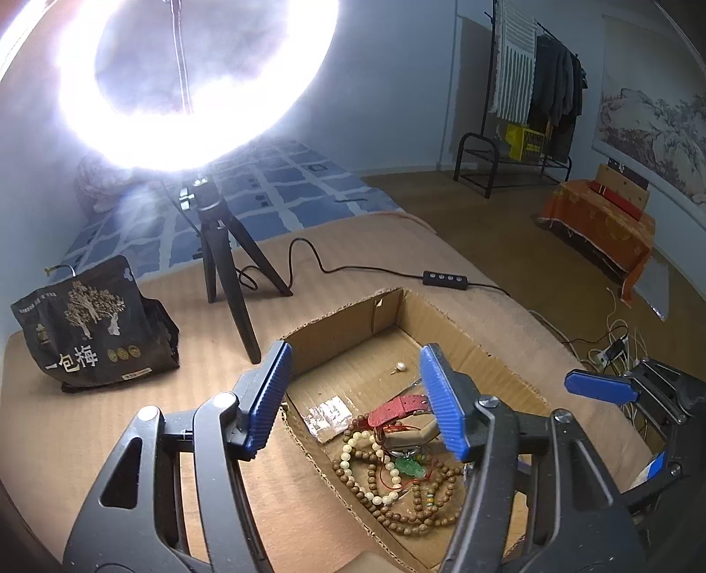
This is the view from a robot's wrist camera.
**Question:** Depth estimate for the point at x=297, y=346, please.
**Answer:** 249 millimeters.

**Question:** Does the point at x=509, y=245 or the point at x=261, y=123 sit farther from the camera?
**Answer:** The point at x=509, y=245.

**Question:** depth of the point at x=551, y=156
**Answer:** 1747 millimeters.

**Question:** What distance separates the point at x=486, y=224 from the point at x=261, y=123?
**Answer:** 1350 millimeters.

